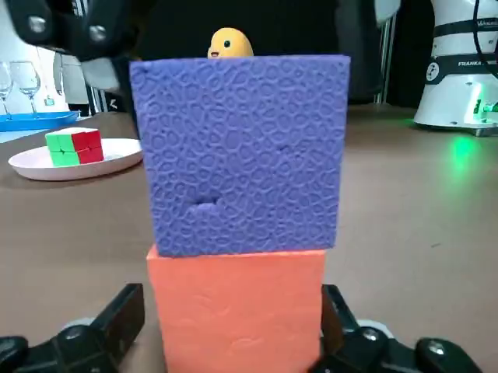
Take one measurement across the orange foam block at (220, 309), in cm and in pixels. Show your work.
Real size ≈ 5.9 cm
Endpoints: (157, 308), (320, 313)
Apparent size = √((320 − 157)² + (313 − 308)²) = 163 px
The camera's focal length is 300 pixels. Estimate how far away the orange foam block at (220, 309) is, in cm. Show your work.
Distance = focal length × real size ÷ apparent size = 300 × 5.9 ÷ 163 = 10.9 cm
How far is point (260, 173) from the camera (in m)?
0.09
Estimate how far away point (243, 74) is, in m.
0.08
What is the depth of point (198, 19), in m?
1.13
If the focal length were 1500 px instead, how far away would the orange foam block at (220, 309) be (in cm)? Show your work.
Distance = focal length × real size ÷ apparent size = 1500 × 5.9 ÷ 163 = 54.3 cm
